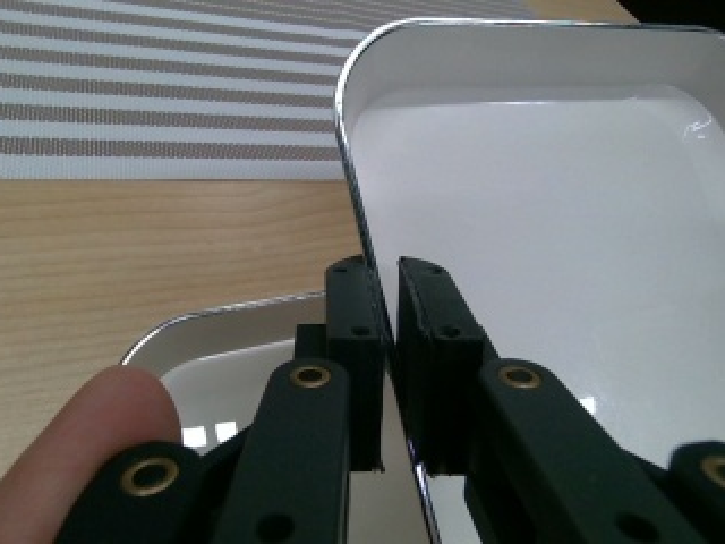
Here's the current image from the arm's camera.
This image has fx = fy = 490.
1. Can you tell me which is farther away, the spot at column 533, row 411 or the spot at column 612, row 391?
The more distant is the spot at column 612, row 391.
2. Can you tell me which is farther away, the spot at column 653, row 230 or the spot at column 336, row 205?
The more distant is the spot at column 336, row 205.
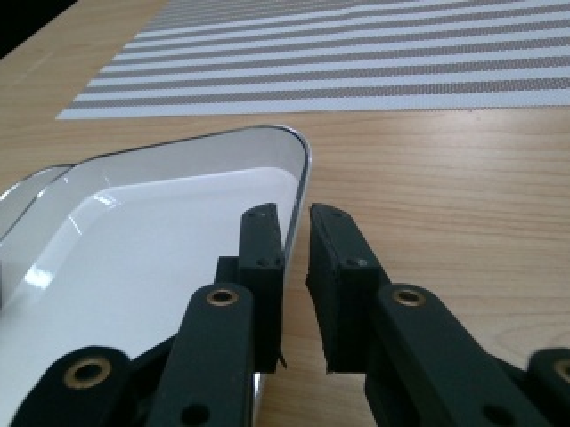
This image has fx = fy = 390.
3. Can you tell me which is farther away, the spot at column 382, row 376 or the spot at column 456, row 141?
The more distant is the spot at column 456, row 141.
4. Can you tell me which is farther away, the spot at column 357, row 173 or the spot at column 554, row 340?
The more distant is the spot at column 357, row 173.
